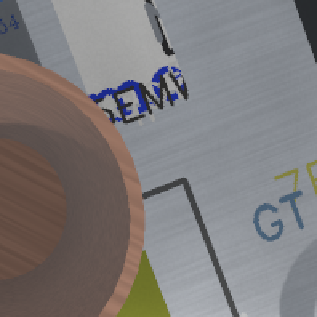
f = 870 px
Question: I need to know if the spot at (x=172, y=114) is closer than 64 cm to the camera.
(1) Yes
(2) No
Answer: 1

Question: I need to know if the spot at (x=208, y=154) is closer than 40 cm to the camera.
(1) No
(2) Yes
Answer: 2

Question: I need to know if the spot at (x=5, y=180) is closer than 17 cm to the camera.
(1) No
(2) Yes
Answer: 1

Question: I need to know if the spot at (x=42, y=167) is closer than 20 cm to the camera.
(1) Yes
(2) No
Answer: 2

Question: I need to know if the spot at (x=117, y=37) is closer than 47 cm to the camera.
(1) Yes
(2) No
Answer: 1

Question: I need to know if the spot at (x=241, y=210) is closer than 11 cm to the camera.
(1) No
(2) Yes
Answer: 1

